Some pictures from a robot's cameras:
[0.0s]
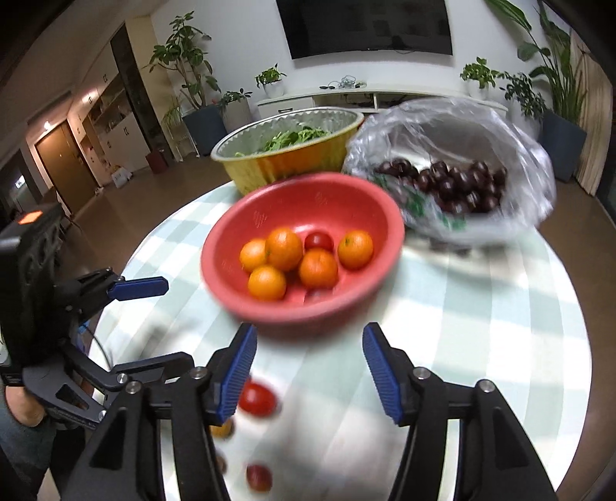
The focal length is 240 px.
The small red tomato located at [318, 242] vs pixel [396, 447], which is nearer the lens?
pixel [396, 447]

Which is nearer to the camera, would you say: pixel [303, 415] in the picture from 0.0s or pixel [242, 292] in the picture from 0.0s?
pixel [303, 415] in the picture from 0.0s

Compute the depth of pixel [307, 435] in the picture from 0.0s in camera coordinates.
14.7 centimetres

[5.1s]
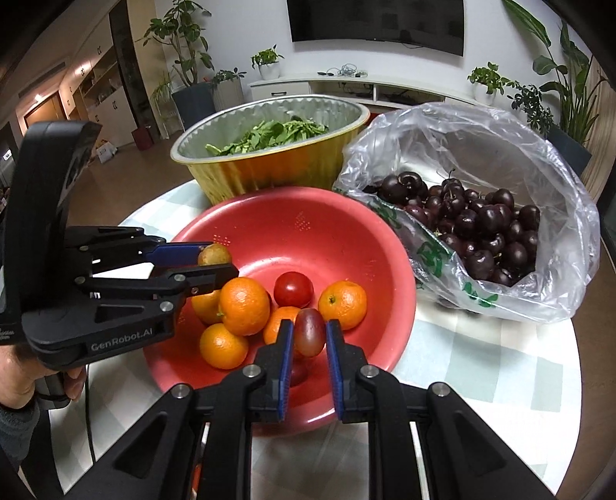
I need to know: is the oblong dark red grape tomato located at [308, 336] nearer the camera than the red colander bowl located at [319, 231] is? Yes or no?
yes

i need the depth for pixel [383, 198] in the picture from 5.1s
23.1 centimetres

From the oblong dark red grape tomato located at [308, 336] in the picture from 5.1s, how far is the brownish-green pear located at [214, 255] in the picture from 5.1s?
9.4 centimetres

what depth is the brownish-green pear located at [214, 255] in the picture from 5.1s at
16.2 centimetres

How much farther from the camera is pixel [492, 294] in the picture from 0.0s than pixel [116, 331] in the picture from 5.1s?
11.3 centimetres

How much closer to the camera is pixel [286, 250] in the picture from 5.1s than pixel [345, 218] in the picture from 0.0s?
4.8 centimetres

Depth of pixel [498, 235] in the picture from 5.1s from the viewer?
17.1 centimetres

